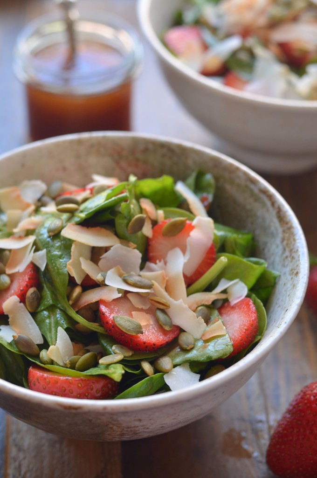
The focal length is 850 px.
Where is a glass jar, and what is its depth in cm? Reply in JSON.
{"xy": [79, 79], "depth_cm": 50.3}
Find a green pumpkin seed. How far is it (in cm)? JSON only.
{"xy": [137, 281], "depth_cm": 36.3}
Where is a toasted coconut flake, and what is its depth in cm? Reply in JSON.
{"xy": [198, 244], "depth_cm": 38.1}
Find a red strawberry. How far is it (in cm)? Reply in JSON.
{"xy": [72, 384], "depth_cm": 33.6}
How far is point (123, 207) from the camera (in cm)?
37.6
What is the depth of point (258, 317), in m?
0.372
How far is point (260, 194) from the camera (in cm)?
40.3
